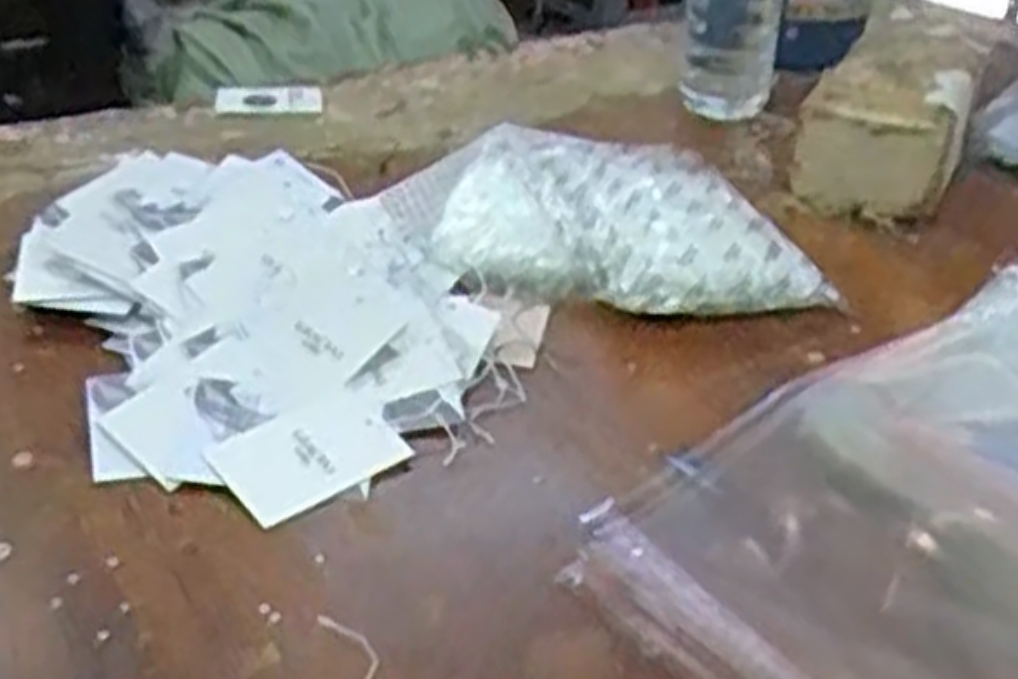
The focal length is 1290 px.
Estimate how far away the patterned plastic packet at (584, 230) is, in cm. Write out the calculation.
Edges: (382, 206), (822, 271)
True span ≈ 30.2 cm
Apparent span = √((822 − 382)² + (271 − 206)²) = 445 px
Distance = focal length × true span ÷ apparent span = 1290 × 30.2 ÷ 445 = 87.5 cm
